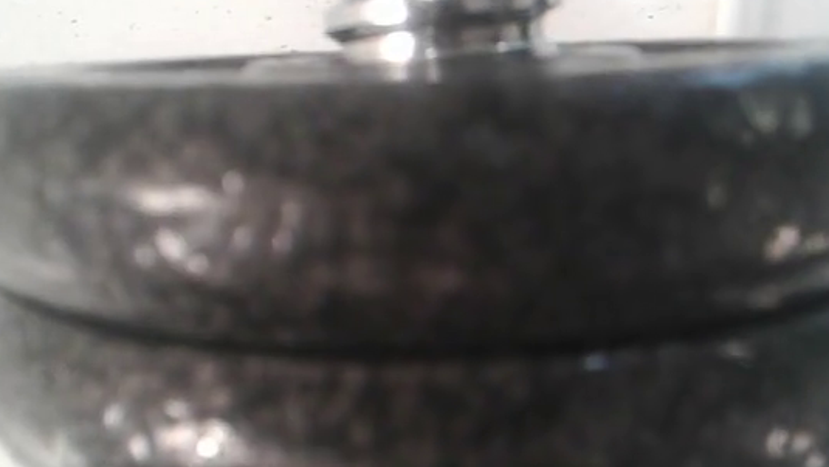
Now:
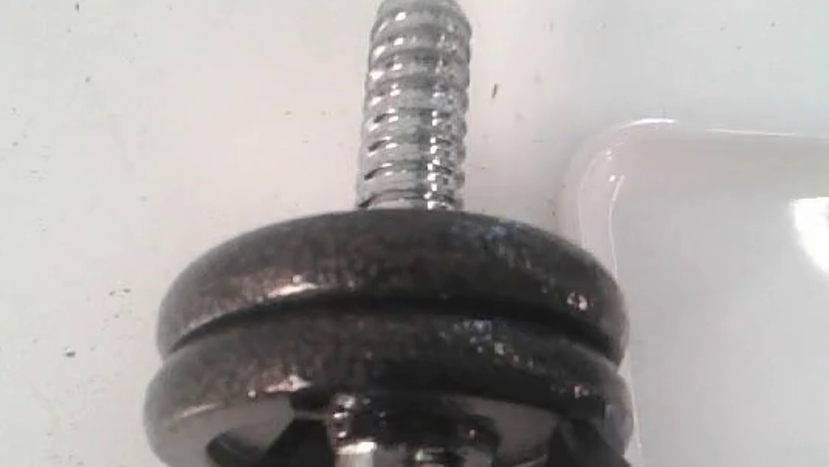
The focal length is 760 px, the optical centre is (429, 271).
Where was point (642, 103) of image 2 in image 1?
out of view
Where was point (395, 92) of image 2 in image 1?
out of view
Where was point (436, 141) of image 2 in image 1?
out of view
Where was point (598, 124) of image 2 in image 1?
out of view
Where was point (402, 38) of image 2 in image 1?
out of view
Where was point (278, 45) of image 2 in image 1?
out of view
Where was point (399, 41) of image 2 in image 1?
out of view
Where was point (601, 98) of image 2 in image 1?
out of view
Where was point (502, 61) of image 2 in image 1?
out of view
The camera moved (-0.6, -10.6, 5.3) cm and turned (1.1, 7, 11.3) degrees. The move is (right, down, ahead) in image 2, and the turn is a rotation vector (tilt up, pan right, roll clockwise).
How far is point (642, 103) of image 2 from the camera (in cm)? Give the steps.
In image 1: out of view, so can't triangulate
Estimated depth ≈ 25.0 cm
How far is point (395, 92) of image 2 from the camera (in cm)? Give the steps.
In image 1: out of view, so can't triangulate
Estimated depth ≈ 16.8 cm
